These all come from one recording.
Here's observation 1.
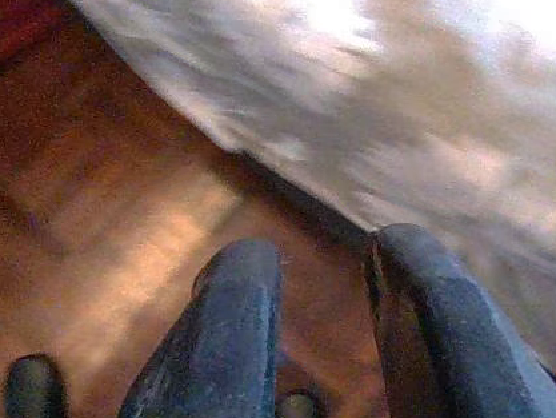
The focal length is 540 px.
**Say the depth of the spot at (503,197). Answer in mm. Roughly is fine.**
295 mm.

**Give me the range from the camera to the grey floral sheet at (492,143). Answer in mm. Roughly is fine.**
278 mm.

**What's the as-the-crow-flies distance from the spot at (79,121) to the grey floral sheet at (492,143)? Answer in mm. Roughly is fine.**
651 mm.

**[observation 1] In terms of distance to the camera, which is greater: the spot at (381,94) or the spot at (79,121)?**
The spot at (79,121).

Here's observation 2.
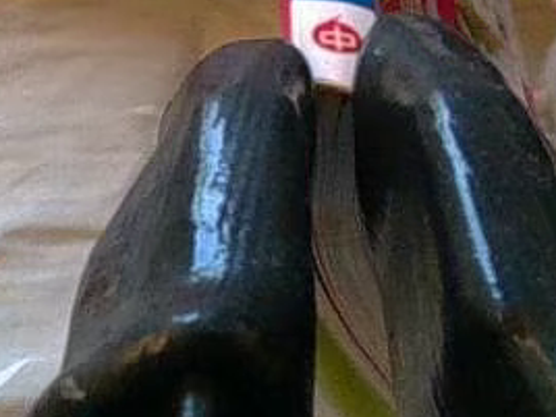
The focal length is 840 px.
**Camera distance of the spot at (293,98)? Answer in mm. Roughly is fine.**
76 mm.

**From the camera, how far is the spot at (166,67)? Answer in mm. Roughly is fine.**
573 mm.

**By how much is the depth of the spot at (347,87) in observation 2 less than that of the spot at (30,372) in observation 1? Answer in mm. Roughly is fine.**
570 mm.

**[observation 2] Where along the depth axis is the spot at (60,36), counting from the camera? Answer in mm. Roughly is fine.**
589 mm.

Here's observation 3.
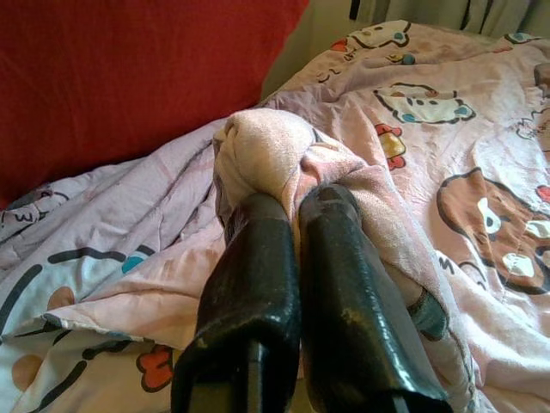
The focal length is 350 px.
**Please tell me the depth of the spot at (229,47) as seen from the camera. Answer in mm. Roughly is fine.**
503 mm.

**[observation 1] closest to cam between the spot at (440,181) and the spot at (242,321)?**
The spot at (242,321).

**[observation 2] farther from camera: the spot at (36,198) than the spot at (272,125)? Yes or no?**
Yes.

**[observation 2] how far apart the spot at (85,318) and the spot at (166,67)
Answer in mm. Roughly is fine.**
521 mm.

